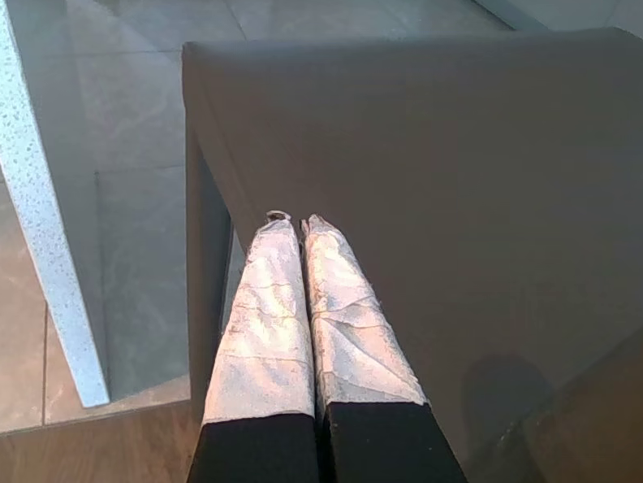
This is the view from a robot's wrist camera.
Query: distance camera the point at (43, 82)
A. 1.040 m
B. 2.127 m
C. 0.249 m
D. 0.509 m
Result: D.
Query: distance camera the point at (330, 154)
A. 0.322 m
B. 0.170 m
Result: A.
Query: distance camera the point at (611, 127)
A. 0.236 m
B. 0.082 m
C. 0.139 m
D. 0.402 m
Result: D.
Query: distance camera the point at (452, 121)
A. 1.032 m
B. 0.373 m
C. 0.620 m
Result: B.
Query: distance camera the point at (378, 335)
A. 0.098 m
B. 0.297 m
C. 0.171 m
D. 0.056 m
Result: A.
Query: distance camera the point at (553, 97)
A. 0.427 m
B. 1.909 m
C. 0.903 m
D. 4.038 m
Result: A.
